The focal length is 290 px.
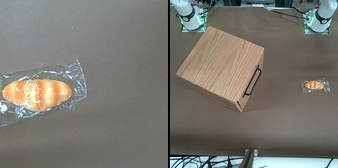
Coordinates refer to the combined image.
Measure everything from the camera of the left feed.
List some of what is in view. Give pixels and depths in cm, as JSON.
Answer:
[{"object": "small bread roll", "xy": [38, 91], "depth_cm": 52.9}]

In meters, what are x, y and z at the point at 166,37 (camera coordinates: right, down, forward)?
(0.155, -0.089, 0.602)

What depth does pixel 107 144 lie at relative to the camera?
596 mm

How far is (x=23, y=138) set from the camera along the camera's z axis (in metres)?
0.555

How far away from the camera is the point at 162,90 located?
61.1 centimetres

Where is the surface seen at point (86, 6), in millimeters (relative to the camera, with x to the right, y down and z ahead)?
(2, -146, 561)

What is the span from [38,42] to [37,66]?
0.152 feet

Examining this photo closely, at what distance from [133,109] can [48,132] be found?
0.177 meters

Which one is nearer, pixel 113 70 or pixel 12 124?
pixel 12 124

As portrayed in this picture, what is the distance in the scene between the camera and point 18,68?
54.2 centimetres

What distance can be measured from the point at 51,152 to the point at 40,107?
0.101 m

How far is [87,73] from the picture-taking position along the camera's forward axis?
22.58 inches

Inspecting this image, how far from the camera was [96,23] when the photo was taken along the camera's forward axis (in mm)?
569

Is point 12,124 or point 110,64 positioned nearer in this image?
point 12,124

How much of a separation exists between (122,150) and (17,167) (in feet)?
0.716

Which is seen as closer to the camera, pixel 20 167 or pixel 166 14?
pixel 20 167

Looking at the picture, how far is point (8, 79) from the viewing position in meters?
0.535

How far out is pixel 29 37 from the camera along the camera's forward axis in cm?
54.3
